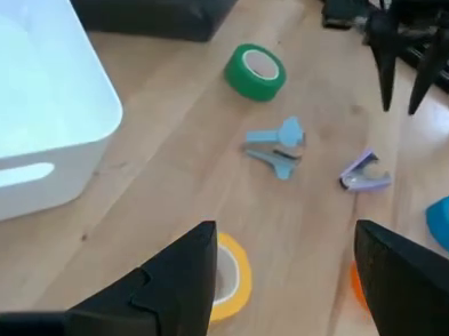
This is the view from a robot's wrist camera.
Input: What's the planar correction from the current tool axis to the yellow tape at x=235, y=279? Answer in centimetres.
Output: 2.0 centimetres to the left and 9.8 centimetres down
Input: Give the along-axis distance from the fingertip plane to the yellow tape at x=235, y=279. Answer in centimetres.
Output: about 11.0 centimetres
